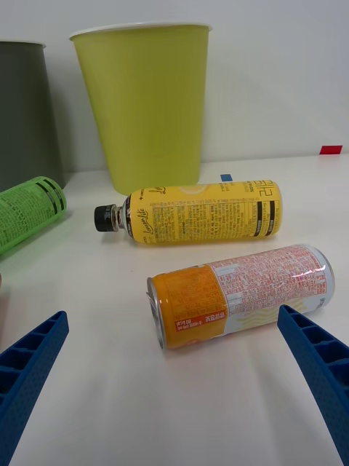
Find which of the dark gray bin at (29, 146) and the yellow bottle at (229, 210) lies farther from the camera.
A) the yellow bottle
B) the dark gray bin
B
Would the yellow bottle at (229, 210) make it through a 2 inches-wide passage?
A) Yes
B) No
B
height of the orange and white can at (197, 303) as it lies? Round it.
2 inches
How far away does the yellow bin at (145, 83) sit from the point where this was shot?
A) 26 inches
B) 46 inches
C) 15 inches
C
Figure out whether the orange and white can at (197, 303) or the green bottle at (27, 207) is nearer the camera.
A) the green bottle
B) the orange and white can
B
